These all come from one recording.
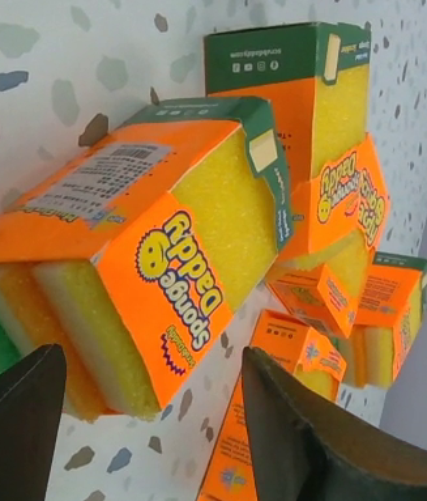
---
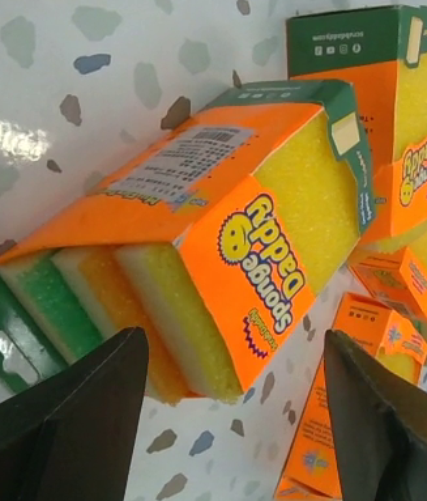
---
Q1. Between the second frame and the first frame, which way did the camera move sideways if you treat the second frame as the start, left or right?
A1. right

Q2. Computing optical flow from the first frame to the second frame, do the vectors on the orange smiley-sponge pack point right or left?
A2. right

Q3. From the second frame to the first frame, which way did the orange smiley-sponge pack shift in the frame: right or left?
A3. left

